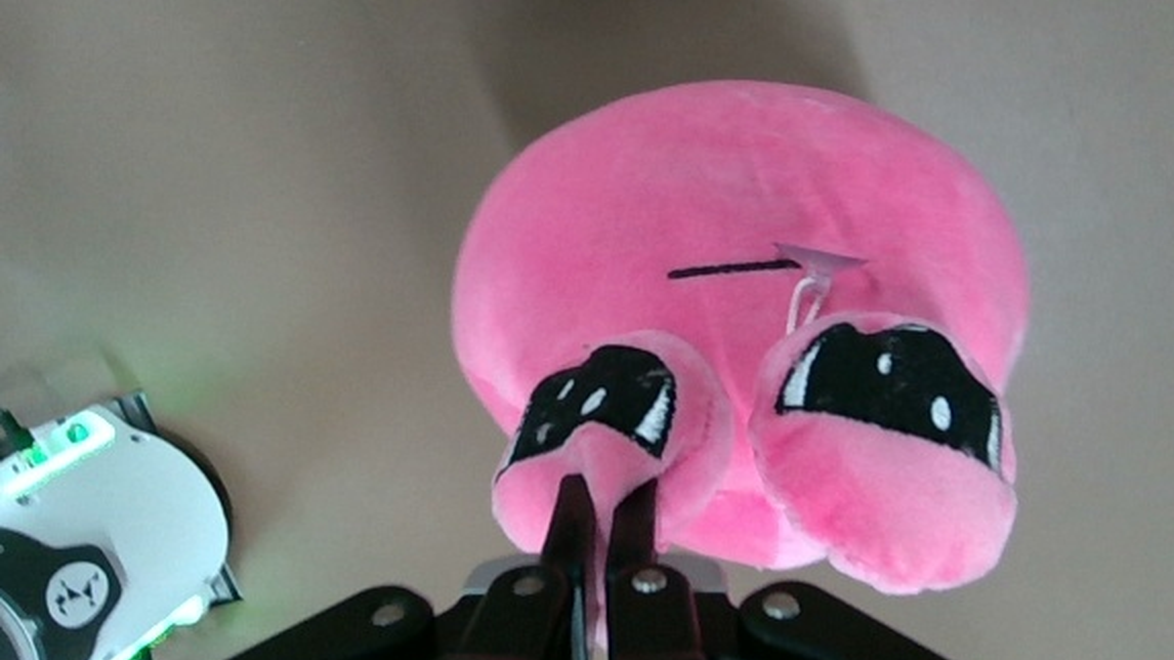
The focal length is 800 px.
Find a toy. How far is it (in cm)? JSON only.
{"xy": [744, 294], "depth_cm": 20.0}
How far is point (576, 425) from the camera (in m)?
0.157
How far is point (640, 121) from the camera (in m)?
0.234
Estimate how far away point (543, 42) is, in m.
0.472
